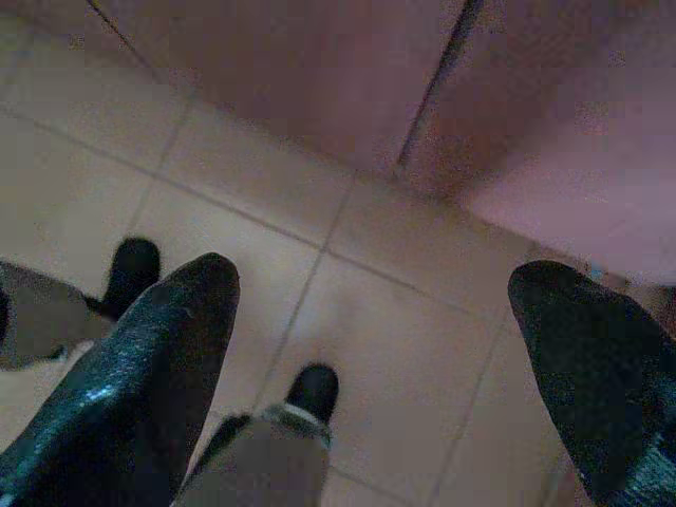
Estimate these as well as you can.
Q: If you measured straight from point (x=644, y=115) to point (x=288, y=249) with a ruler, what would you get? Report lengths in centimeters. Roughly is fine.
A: 49 cm
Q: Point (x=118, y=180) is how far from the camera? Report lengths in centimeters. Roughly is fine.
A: 66 cm
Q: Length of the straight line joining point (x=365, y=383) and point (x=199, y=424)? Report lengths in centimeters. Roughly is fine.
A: 59 cm
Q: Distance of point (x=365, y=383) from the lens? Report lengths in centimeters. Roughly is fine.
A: 64 cm
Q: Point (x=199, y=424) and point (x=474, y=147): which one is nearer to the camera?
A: point (x=199, y=424)
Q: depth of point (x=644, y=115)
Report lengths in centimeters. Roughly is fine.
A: 23 cm
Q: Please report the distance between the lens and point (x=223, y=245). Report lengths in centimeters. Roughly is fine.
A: 65 cm
